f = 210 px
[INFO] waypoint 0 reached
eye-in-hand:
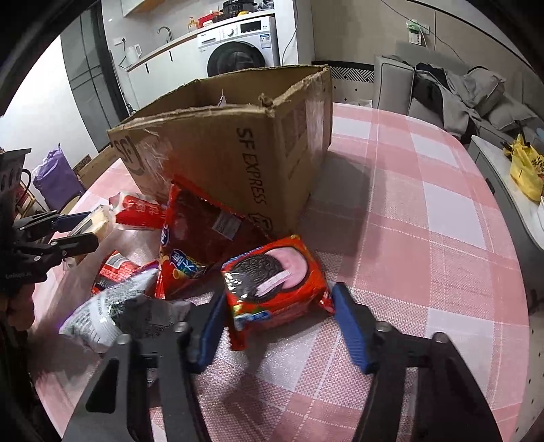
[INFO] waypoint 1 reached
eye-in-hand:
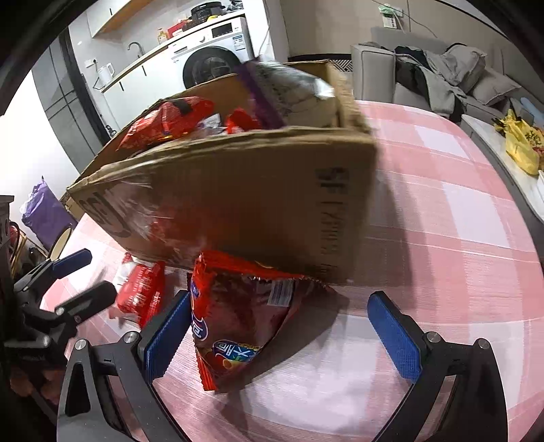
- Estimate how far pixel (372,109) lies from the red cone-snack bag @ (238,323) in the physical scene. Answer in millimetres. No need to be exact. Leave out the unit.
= 424
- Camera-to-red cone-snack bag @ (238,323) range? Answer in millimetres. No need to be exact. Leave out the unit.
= 105
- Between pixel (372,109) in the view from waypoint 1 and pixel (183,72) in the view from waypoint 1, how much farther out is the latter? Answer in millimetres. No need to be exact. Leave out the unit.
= 853
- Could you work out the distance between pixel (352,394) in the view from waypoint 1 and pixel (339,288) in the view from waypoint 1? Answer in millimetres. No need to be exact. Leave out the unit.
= 80
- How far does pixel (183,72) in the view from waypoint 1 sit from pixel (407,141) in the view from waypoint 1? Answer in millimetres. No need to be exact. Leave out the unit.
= 1816
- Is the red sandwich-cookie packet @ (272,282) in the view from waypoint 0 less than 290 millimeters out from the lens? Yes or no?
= Yes
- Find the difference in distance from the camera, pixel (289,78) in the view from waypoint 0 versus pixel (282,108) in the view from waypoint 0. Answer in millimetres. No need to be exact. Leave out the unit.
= 108
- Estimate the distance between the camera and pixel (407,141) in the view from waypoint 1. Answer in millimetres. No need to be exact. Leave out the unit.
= 252
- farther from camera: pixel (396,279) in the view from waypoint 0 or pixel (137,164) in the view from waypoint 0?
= pixel (137,164) in the view from waypoint 0
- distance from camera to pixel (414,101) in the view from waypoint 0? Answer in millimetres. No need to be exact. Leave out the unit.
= 891
